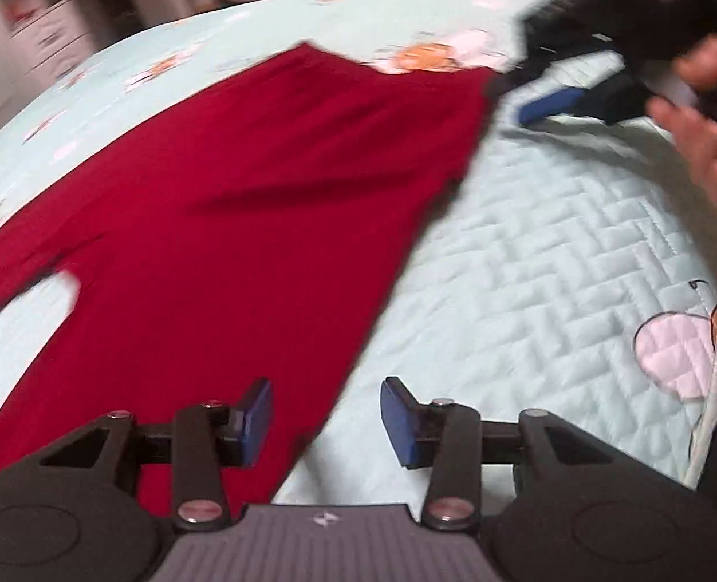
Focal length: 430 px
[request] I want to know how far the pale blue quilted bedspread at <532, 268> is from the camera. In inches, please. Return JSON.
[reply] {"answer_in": 8.5}
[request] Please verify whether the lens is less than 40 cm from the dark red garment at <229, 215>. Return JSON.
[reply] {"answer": true}
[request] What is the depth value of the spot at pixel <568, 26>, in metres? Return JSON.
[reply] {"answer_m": 0.193}
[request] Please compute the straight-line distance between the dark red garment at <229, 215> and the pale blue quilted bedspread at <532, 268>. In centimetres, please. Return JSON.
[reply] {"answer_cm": 20.2}
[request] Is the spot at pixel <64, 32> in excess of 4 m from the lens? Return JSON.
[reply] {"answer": false}
